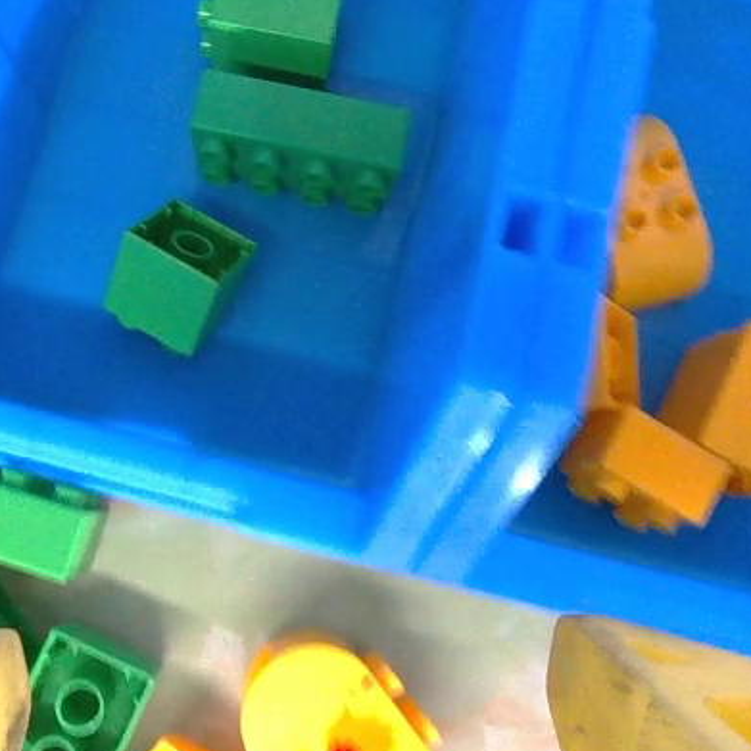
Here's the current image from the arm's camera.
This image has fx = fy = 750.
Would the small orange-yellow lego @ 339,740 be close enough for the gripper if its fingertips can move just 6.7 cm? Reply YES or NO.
NO
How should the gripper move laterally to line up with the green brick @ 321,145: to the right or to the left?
right
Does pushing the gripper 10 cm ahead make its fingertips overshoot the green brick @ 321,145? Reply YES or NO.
NO
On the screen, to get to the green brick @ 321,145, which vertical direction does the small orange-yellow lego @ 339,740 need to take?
up
